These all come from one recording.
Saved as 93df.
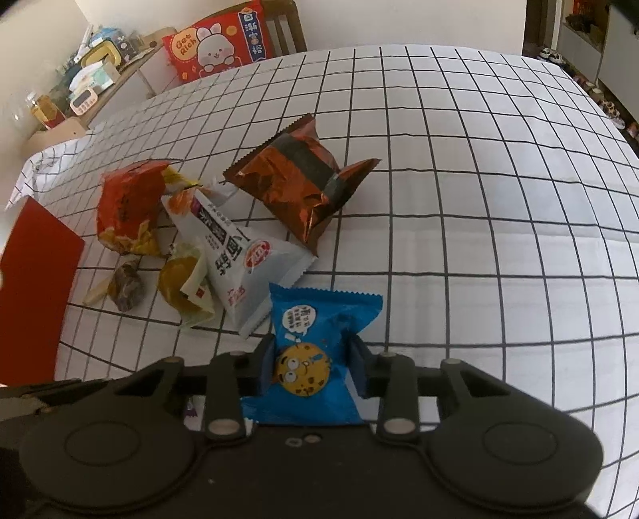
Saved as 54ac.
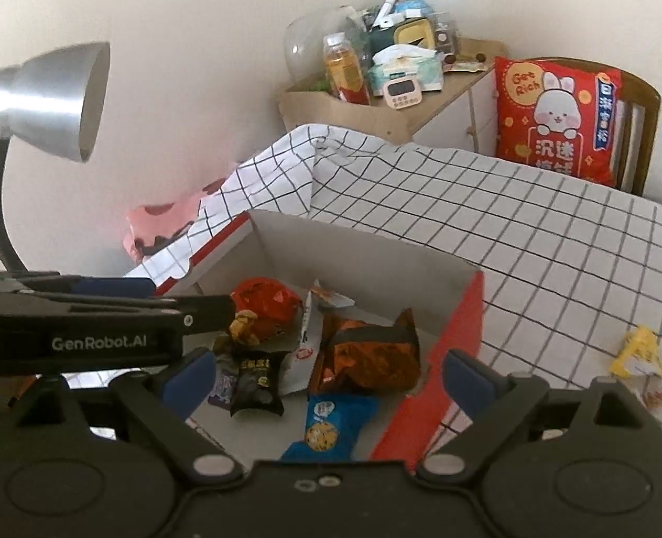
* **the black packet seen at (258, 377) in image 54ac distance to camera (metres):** 0.358
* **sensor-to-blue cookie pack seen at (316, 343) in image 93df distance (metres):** 0.129
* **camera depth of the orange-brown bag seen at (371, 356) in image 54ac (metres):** 0.317
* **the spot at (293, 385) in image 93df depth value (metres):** 0.118
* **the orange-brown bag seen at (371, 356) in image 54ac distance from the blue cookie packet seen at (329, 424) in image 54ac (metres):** 0.066
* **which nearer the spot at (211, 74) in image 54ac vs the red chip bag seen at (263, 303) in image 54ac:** red chip bag seen at (263, 303) in image 54ac
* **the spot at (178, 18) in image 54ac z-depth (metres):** 0.611
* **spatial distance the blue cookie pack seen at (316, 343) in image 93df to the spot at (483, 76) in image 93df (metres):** 0.379
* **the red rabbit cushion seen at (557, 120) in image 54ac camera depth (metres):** 0.832
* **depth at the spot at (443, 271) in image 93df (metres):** 0.184
